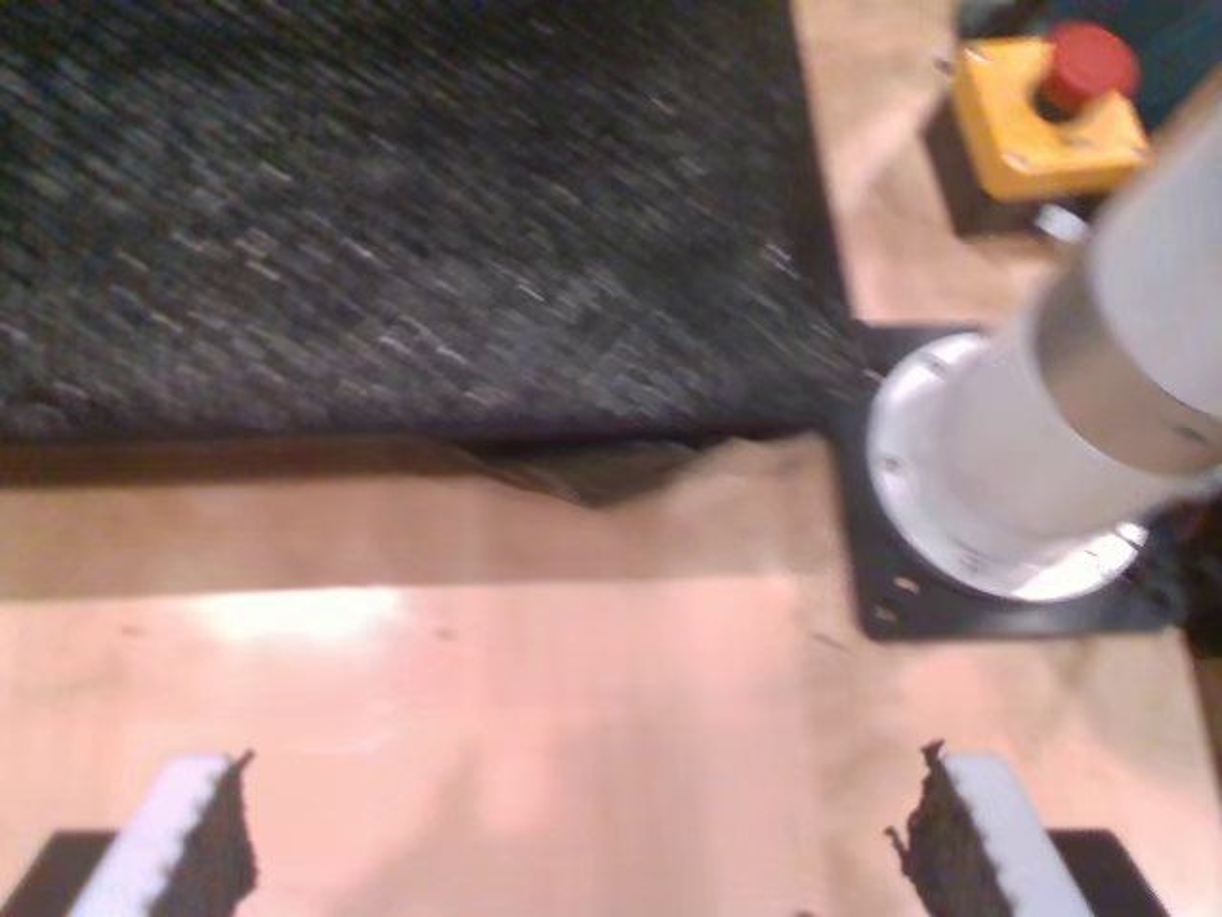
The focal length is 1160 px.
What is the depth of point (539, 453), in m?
0.439
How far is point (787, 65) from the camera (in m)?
0.474
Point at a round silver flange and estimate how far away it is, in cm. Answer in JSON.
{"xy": [902, 415], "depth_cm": 49.8}
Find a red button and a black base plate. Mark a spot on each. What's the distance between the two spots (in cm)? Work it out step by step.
Red button: pixel (1096, 65), depth: about 50.9 cm
Black base plate: pixel (905, 600), depth: about 47.6 cm
Gap in the image plane: about 24.5 cm
Depth gap = 50.9 - 47.6 = 3.3 cm
Distance = sqrt(gap in the image plane^2 + depth gap^2) = sqrt(24.5^2 + 3.3^2) = 24.7 cm
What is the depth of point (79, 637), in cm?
43.0
